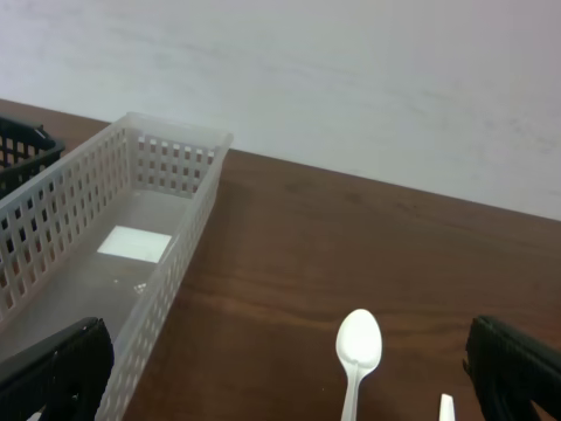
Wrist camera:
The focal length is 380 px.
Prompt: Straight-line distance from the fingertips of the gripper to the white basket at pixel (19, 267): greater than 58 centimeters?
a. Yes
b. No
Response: b

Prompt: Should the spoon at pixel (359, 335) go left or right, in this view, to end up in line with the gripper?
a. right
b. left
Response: b

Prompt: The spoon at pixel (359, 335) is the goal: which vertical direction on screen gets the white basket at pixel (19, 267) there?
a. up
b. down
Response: b

